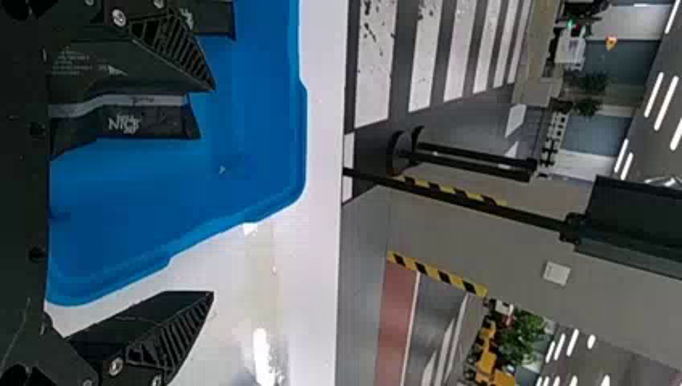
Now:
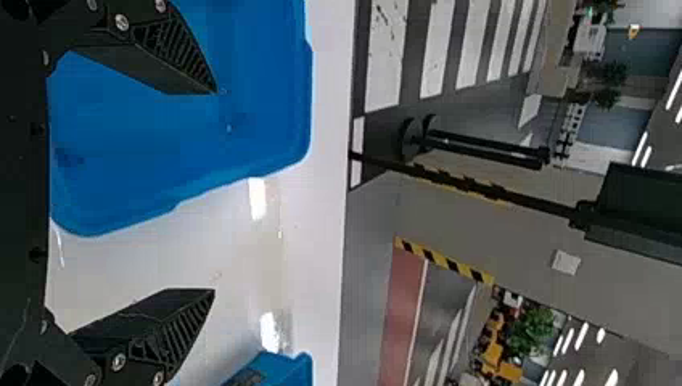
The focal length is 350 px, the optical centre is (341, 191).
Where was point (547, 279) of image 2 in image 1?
[539, 290]
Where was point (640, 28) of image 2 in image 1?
[617, 39]
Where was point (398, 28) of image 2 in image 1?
[386, 44]
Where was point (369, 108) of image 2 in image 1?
[359, 123]
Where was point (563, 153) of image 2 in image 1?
[549, 160]
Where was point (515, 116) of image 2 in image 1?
[501, 126]
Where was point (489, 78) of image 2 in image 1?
[476, 89]
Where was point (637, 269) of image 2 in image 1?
[626, 278]
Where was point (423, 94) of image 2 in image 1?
[412, 107]
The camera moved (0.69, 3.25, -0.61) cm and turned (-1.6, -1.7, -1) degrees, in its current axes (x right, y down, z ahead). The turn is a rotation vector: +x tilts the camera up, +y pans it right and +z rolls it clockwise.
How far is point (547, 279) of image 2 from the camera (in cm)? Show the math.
In image 1: (539, 290)
Lens distortion: small
Without the rotation = (539, 290) rotated by (1.6, 1.7, 1) degrees = (550, 285)
Shift in y = 285 - 279 = 6 px, too small to triangulate
Estimated depth: about 221.2 cm
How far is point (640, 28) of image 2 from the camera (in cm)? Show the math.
In image 1: (617, 39)
Lens distortion: small
Without the rotation = (617, 39) rotated by (1.6, 1.7, 1) degrees = (641, 28)
Shift in x = 641 - 640 = 1 px, too small to triangulate
Estimated depth: about 901.1 cm
